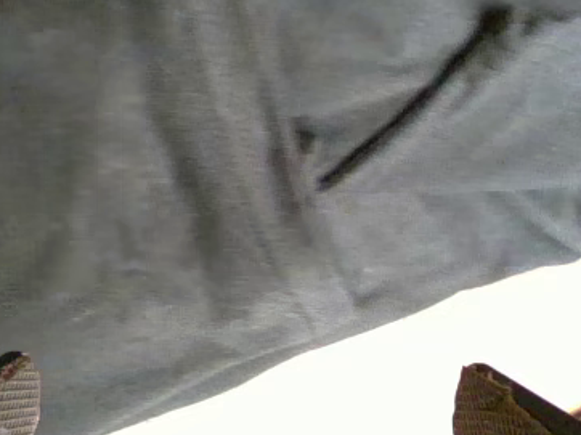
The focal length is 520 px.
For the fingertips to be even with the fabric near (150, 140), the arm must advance 0.084 meters.
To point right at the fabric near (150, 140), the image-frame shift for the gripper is up.
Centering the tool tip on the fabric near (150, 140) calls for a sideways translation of 0.031 meters left.
